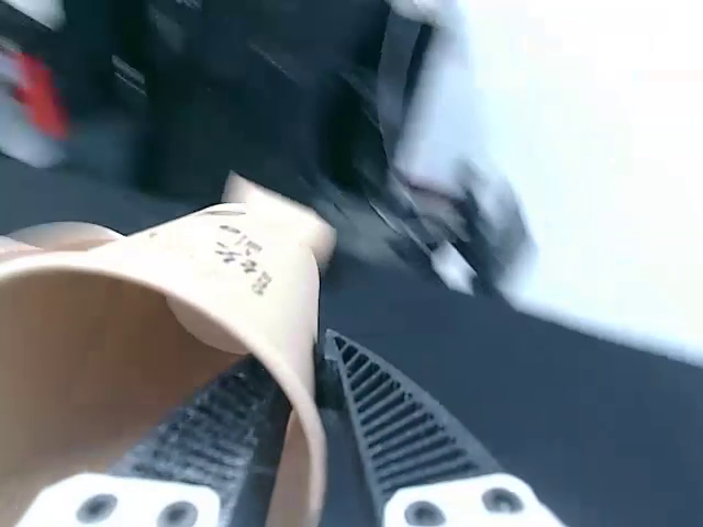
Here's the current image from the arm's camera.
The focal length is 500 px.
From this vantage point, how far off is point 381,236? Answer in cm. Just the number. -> 131.7
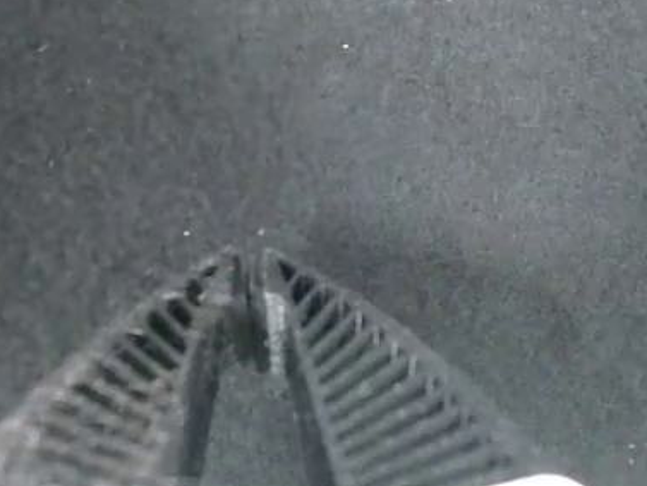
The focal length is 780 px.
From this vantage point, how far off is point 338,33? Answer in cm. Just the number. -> 16.3
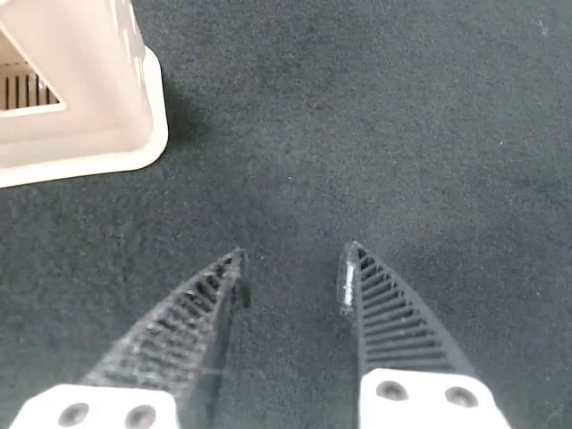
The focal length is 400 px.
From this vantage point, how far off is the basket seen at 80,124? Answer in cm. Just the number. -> 15.1
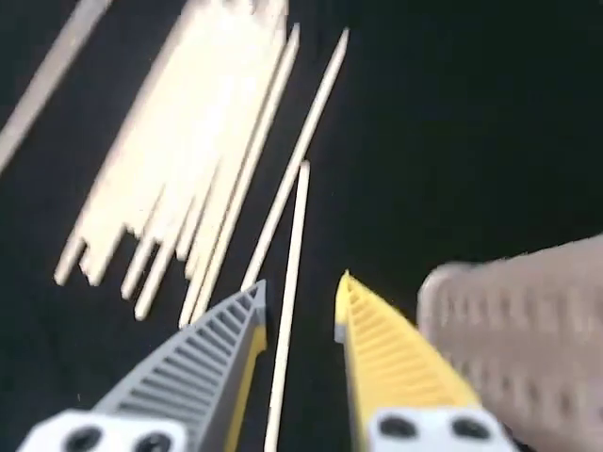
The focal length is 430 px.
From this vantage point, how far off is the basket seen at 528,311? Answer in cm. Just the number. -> 13.6
